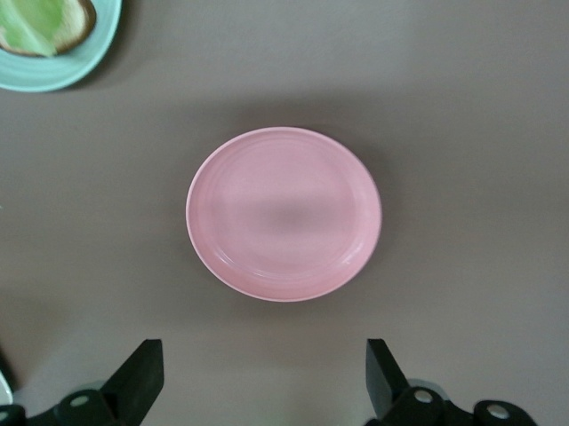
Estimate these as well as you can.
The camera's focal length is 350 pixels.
### If arms enter from the left and right edges of the photo and the nearer arm always does the grasp, should the right arm take the light blue plate at (x=22, y=74)?
(1) yes
(2) no
(2) no

### Would someone who claims the light blue plate at (x=22, y=74) lies left of the image centre be mistaken?
(1) no
(2) yes
(1) no

